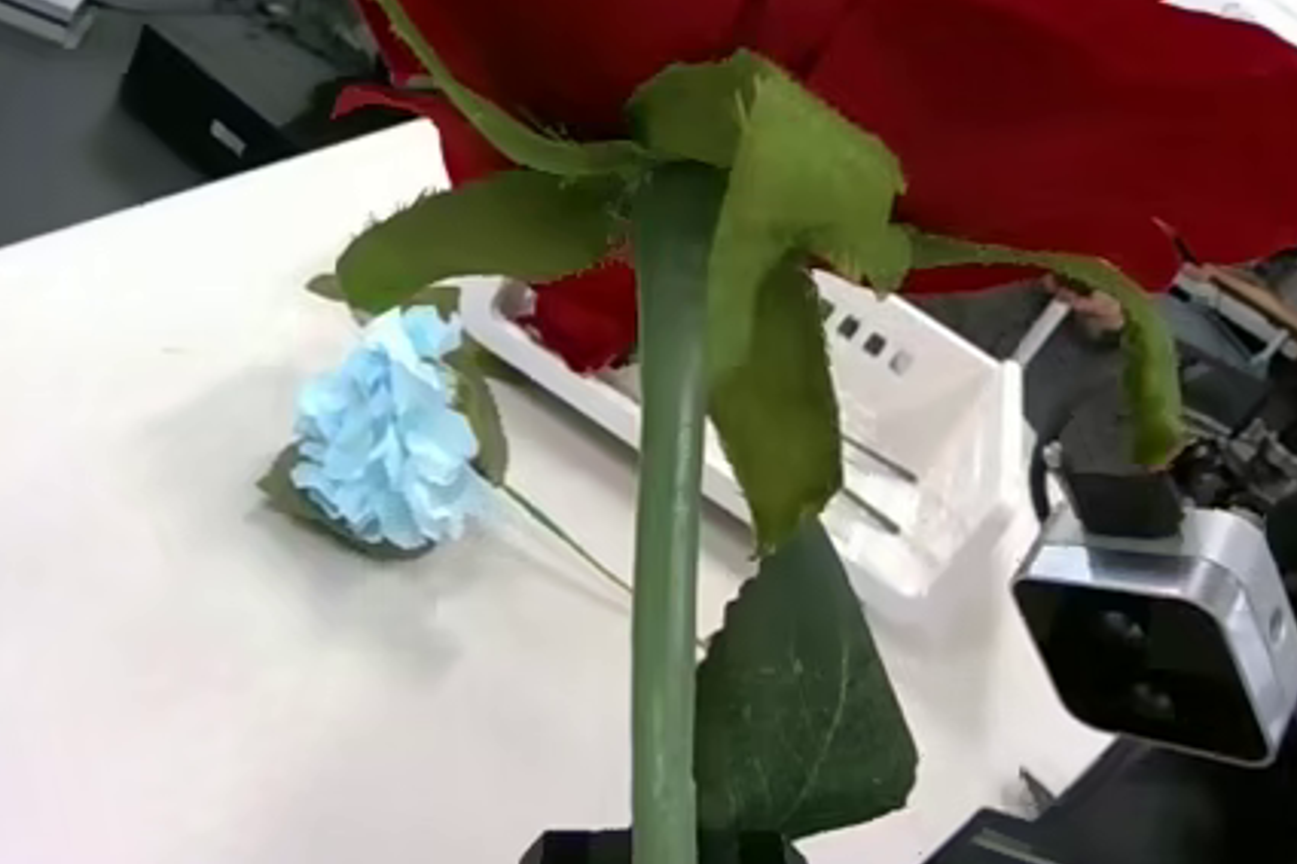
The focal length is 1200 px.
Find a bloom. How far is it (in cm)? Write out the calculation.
Location: (389, 441)
Edge pixels: (366, 333), (394, 545)
Size in the image = √((394 - 366)² + (545 - 333)²) = 214 px
True size ≈ 10.8 cm
Distance = focal length · true size / size in the image = 1200 · 10.8 / 214 = 60.6 cm
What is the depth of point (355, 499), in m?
0.573
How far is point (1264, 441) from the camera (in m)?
1.282
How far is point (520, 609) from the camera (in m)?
0.613
